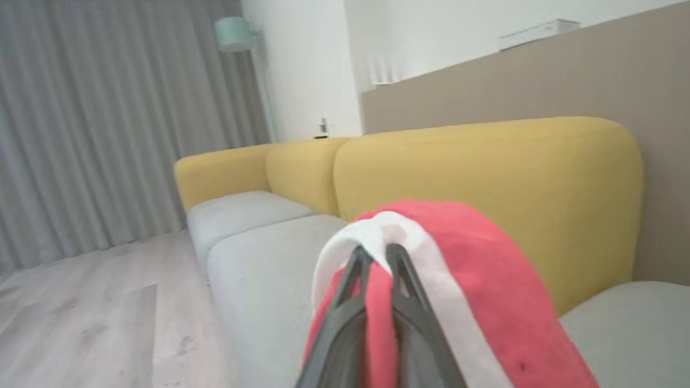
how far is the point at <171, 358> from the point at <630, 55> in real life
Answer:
About 166.7 centimeters
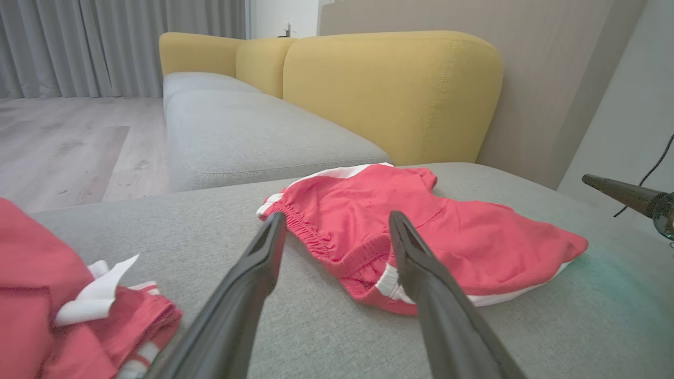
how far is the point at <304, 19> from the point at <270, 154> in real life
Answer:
About 171.6 centimeters
